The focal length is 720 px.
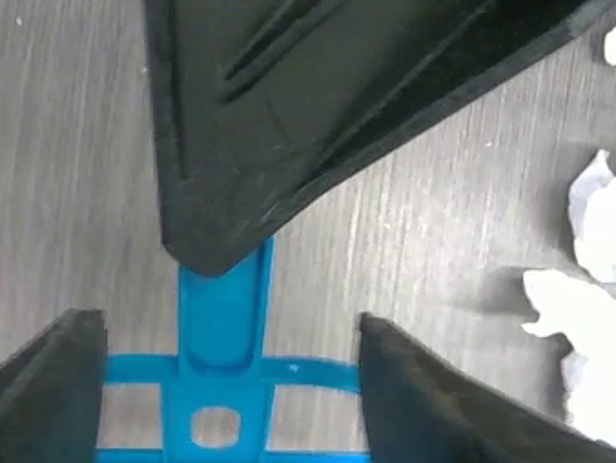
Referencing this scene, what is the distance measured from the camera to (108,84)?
29.4 cm

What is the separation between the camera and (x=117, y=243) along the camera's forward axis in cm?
29.5

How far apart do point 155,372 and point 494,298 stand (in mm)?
181

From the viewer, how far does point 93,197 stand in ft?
0.967

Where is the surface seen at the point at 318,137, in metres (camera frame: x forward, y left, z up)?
(0.113, -0.001, 0.015)

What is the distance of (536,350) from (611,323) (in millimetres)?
35

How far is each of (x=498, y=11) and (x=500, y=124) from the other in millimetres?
207

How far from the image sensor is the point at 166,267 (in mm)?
296

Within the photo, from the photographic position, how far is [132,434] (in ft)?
0.972

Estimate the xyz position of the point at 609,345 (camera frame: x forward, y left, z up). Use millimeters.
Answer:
(278, -113, -43)

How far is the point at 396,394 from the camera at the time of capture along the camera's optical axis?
11.1cm

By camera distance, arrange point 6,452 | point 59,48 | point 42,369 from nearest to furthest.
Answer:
point 6,452 < point 42,369 < point 59,48

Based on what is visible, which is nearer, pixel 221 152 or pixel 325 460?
pixel 221 152

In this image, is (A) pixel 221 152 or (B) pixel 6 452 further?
(A) pixel 221 152

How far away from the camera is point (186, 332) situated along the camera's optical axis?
0.503 ft

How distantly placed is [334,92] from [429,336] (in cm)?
20.8

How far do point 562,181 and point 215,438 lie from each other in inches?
7.02

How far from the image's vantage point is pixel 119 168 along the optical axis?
0.295 m

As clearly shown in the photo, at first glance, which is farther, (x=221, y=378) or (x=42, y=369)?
(x=221, y=378)

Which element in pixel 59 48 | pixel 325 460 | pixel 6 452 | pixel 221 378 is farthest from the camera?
pixel 59 48

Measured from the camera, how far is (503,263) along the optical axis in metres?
0.302

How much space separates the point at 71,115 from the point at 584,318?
222 millimetres

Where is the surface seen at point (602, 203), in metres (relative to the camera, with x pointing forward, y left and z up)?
(0.267, -0.106, 0.010)
